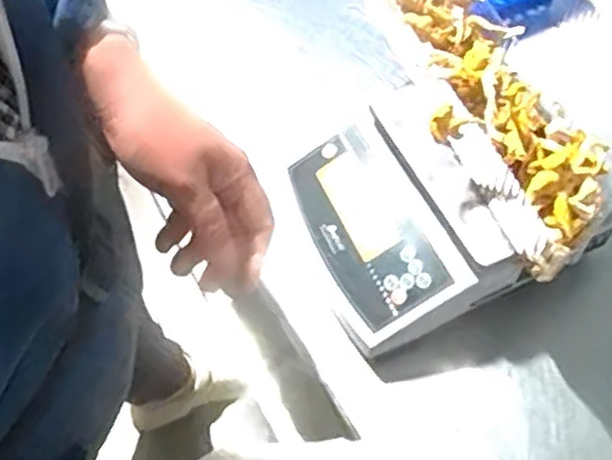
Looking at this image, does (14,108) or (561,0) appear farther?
(561,0)

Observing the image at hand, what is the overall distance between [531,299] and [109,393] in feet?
1.444

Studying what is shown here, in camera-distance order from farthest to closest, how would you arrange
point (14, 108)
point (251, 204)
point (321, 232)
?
1. point (321, 232)
2. point (251, 204)
3. point (14, 108)

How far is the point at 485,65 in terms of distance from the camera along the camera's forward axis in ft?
1.849

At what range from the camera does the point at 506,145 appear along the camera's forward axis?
0.519 metres

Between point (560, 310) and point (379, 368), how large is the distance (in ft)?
0.619

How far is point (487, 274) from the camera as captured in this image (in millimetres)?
560

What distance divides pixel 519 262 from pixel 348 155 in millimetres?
173

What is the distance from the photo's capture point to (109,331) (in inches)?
13.81

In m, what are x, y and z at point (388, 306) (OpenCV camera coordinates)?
(0.065, 0.057, 0.581)

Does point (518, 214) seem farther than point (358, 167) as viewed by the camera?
No

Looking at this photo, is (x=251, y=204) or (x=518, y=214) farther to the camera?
(x=518, y=214)

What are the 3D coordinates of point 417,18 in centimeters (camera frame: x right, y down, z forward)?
(9.4, -17.7, 58.3)

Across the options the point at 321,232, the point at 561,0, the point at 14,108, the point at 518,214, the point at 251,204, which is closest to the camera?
the point at 14,108

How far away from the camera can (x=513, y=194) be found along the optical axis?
56.7 cm

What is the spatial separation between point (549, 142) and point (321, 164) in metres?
0.197

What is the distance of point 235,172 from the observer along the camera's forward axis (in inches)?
16.90

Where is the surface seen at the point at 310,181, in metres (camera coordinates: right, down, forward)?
(0.005, -0.044, 0.641)

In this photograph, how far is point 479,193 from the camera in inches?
22.67

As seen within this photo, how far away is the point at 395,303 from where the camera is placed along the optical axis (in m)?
0.580

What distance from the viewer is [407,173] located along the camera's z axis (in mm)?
619

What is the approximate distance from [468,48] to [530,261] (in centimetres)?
18.0

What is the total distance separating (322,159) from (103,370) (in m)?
0.334
